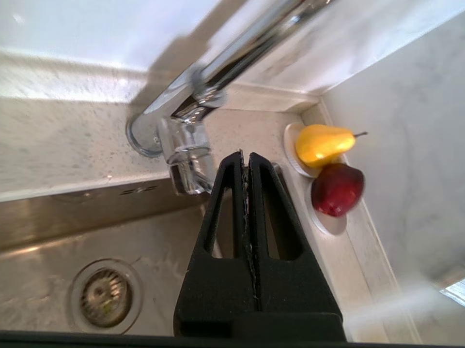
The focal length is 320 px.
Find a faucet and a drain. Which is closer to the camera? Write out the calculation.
Faucet: at (166, 131), depth ≈ 30.0 cm
Drain: at (106, 289), depth ≈ 47.9 cm
Compare the depths: 30.0 < 47.9
Closer to the camera: faucet
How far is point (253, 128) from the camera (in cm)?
50.0
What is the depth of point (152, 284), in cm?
52.9
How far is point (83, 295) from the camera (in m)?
0.45
